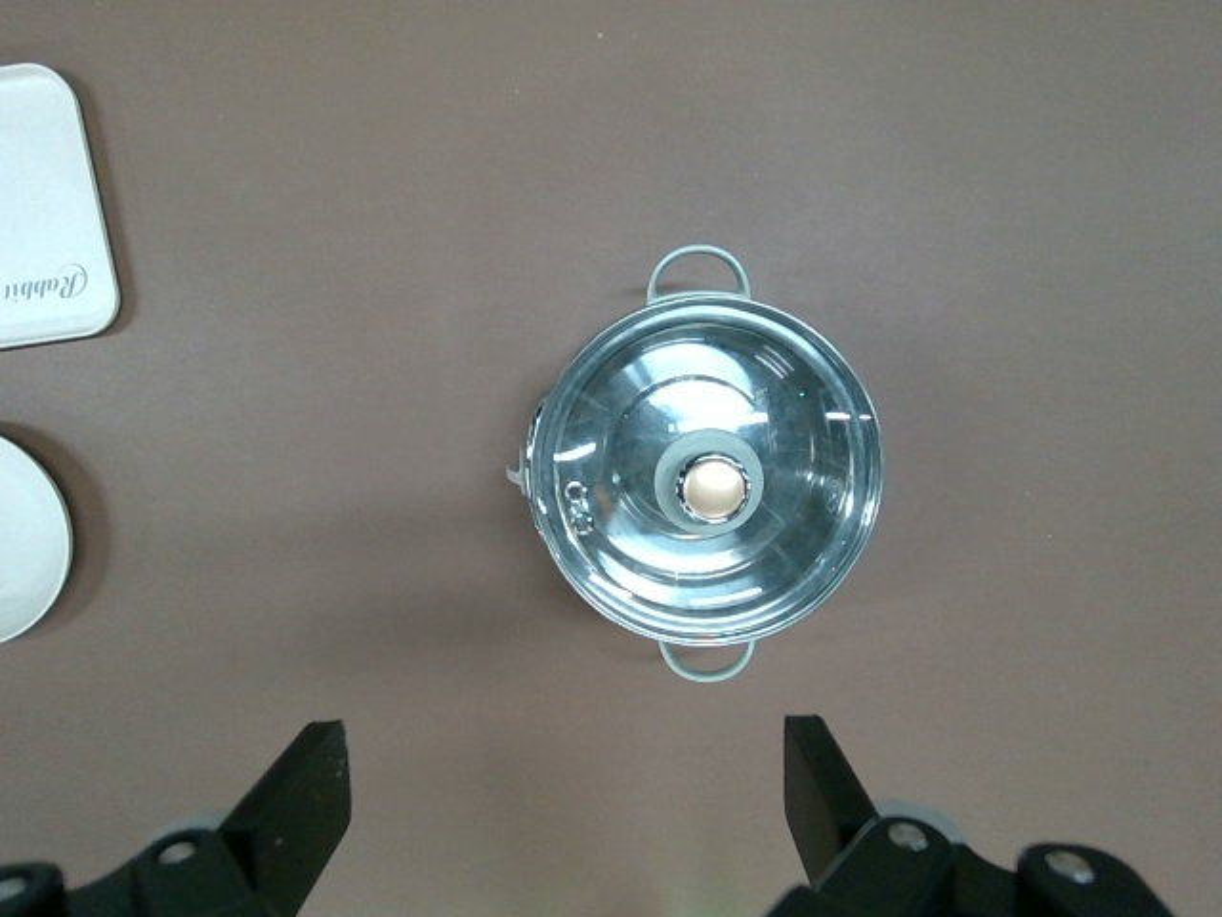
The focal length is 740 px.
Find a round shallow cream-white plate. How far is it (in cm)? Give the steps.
Pixel: (35, 530)
Endpoints: (36, 463), (36, 623)
Span in pixels = 623 - 463 = 160 px
Real span ≈ 14.3 cm
Depth = focal length × real span / span in pixels = 740 × 14.3 / 160 = 66.1 cm
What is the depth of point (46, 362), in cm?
63.8
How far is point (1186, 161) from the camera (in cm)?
59.8
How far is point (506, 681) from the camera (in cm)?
66.8
